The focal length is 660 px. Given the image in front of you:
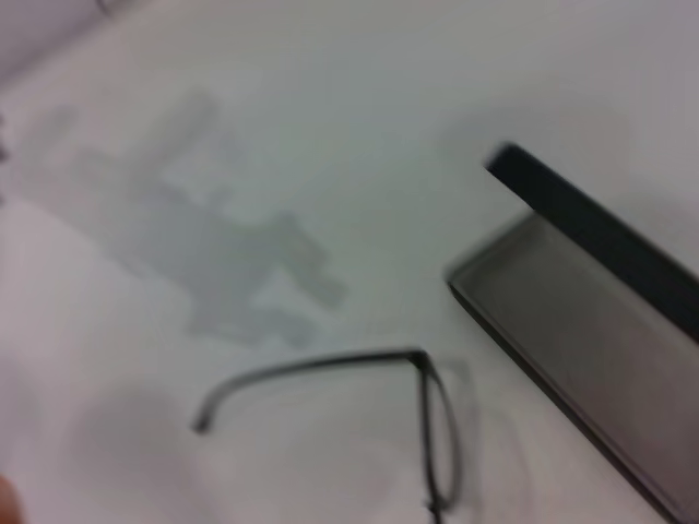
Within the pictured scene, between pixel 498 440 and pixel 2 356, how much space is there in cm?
32.5

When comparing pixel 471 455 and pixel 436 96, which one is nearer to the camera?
pixel 471 455

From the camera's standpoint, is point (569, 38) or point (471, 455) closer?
point (471, 455)

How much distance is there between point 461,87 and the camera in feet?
1.44

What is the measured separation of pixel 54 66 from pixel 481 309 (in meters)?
0.50

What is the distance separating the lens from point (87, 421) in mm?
390

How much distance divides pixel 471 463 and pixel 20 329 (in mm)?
314

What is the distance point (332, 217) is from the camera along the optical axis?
0.41 metres

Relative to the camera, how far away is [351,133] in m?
0.45

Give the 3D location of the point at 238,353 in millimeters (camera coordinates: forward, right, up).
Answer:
(381, -68, -52)

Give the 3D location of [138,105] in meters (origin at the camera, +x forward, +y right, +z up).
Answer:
(0.547, -0.180, 0.130)

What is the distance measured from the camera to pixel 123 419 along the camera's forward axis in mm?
383

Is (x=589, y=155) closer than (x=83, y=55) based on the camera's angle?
Yes

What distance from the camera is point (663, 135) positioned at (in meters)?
0.37

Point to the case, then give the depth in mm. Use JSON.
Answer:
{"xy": [579, 329], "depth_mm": 322}

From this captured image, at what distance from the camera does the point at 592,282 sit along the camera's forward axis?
0.33 m

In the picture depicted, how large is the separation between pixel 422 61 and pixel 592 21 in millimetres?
114

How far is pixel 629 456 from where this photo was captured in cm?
28.7
